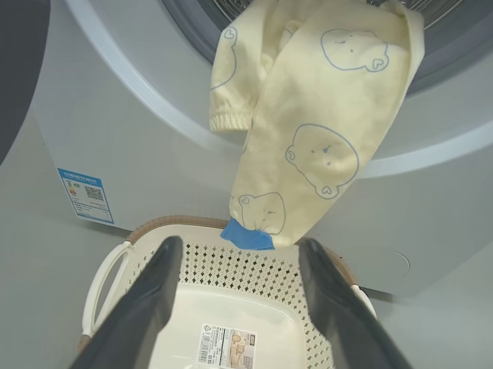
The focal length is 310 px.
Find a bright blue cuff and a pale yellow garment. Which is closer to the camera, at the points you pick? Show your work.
Bright blue cuff: at (249, 239), depth ≈ 37.5 cm
Pale yellow garment: at (310, 84), depth ≈ 26.8 cm
Depths: 26.8 < 37.5
Answer: pale yellow garment
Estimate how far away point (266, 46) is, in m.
0.282
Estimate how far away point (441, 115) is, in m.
0.286
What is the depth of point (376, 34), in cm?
26.7
